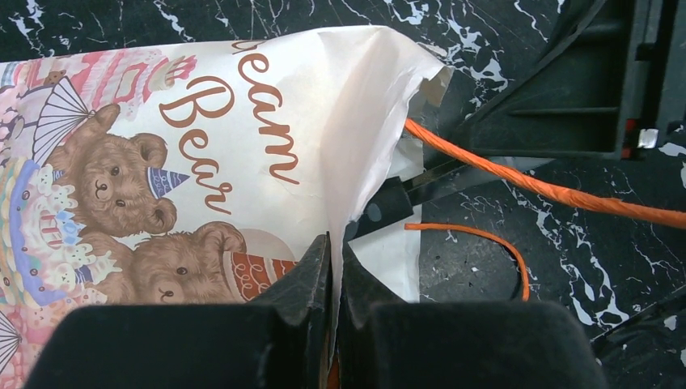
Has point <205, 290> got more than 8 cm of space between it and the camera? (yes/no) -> yes
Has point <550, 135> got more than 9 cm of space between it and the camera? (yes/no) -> yes
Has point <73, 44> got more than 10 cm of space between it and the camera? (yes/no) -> yes
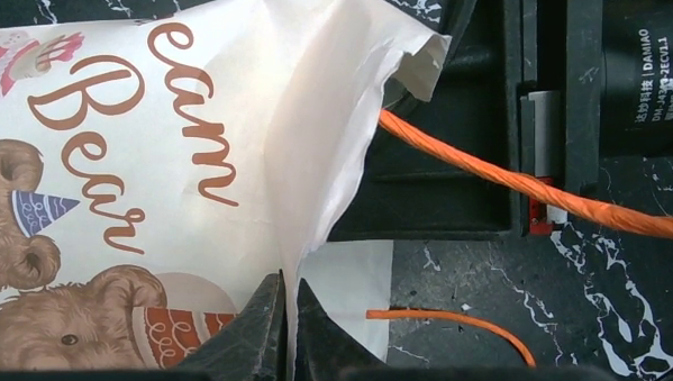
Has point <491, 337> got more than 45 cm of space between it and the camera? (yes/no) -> no
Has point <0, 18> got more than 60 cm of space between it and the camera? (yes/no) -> no
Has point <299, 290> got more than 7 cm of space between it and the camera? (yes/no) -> yes
